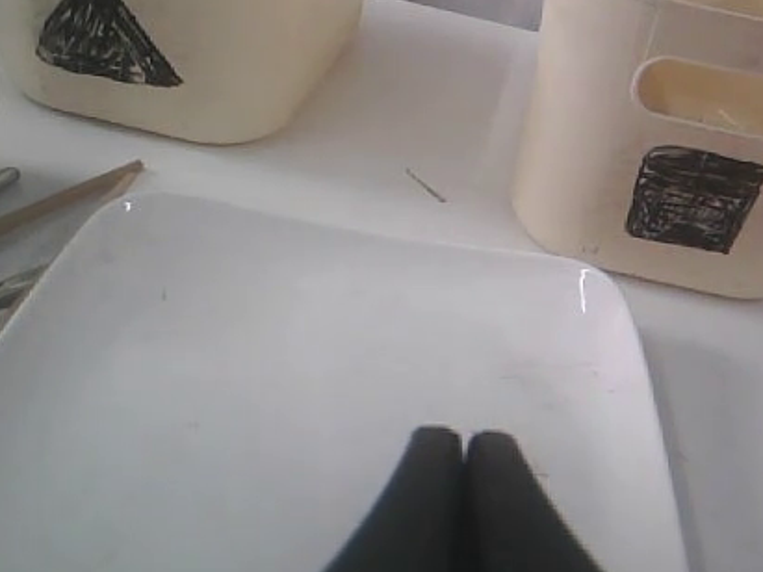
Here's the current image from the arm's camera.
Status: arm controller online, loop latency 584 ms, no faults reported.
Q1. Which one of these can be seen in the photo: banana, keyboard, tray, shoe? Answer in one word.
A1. Tray

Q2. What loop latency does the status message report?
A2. 584 ms

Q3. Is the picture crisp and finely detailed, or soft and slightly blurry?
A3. Soft and slightly blurry

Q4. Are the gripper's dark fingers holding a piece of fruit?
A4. No, they hold no fruit

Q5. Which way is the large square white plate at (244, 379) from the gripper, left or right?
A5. Left.

